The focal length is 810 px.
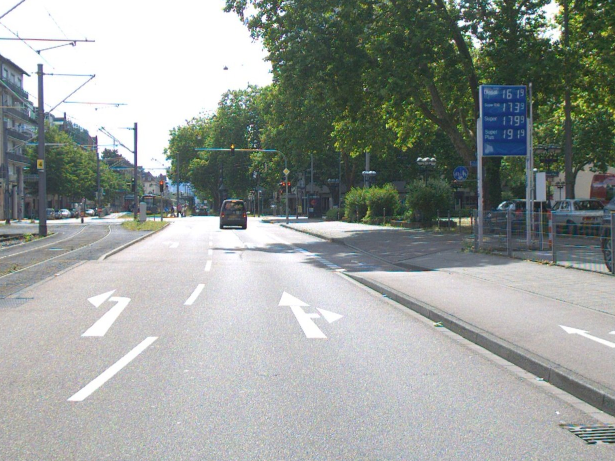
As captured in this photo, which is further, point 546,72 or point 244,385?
point 546,72

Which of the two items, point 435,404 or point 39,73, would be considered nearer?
point 435,404

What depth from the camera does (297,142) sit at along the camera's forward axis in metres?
76.2

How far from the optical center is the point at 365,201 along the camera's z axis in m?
58.8

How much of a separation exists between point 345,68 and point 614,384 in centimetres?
3133

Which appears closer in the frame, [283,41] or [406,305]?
[406,305]

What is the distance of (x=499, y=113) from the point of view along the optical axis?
867 inches

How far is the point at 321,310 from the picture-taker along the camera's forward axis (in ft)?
38.0

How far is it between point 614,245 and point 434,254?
8.19m

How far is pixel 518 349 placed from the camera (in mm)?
8173

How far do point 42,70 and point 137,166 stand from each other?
26.5 metres

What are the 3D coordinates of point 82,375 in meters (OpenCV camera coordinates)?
(-2.01, 1.23, 7.31)

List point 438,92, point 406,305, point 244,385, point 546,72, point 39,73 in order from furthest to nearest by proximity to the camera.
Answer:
point 438,92, point 39,73, point 546,72, point 406,305, point 244,385

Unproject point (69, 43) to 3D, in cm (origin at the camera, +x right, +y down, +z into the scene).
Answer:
(-676, -508, 2300)

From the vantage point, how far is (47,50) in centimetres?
2284

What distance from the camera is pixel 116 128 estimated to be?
206 feet

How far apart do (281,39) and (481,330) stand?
3304 cm

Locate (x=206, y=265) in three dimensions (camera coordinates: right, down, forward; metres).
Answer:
(-2.44, 0.81, 19.74)

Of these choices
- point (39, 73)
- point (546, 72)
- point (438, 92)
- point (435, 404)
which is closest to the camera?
point (435, 404)

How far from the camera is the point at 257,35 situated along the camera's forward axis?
36842 mm

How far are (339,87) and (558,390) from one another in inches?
1303

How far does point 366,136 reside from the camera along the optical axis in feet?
158

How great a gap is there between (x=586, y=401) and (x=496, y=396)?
0.71m
